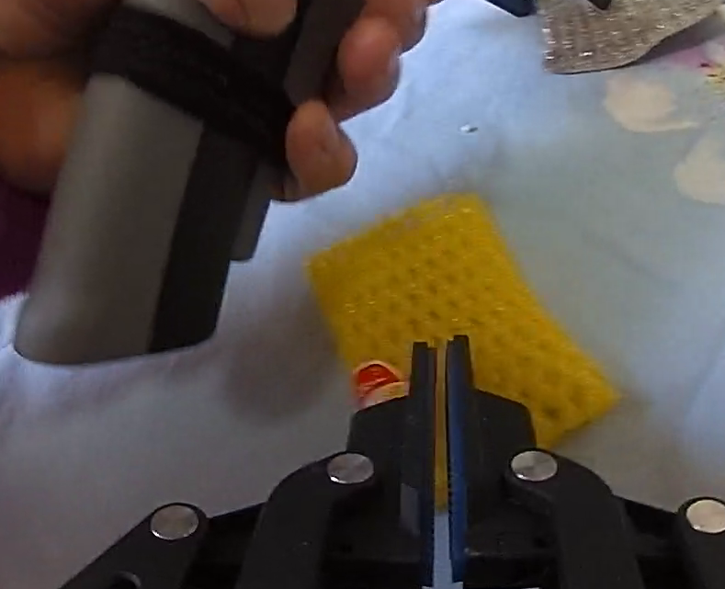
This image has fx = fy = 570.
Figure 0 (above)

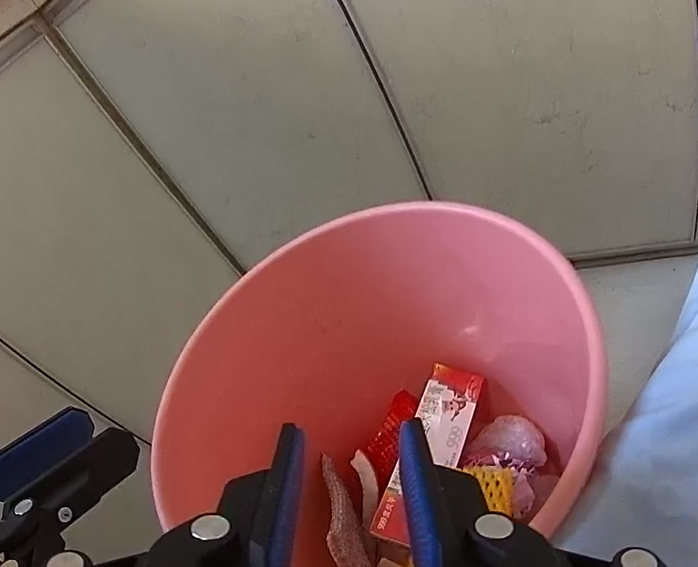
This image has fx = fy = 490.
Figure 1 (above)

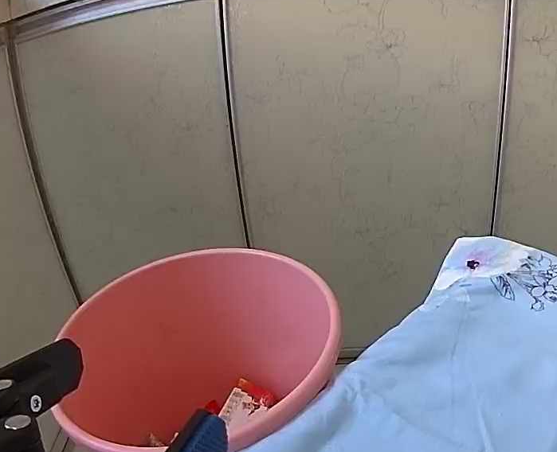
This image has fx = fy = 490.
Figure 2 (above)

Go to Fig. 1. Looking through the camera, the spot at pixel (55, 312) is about 526 millimeters away.
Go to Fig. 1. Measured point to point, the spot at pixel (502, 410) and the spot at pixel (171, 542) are 317 millimeters apart.
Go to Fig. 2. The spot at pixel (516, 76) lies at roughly 614 millimeters from the camera.
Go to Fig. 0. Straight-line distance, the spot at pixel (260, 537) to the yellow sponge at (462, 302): 92 millimeters.
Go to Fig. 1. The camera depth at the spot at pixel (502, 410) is 346 millimeters.
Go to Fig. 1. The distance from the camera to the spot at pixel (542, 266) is 210 millimeters.
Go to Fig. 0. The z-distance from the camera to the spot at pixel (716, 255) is 139 millimeters.
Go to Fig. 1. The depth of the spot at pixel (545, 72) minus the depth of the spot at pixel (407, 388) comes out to 118 millimeters.
